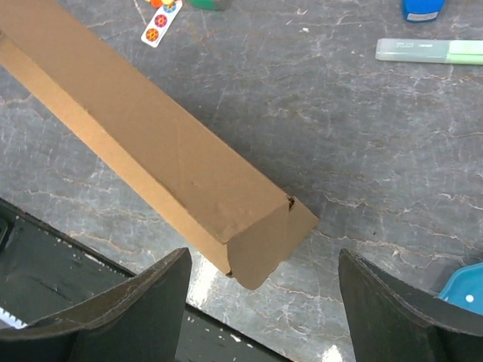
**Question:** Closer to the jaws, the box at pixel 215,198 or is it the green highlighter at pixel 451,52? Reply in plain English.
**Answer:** Of the box and the green highlighter at pixel 451,52, the manipulator's fingertips sit nearer to the box.

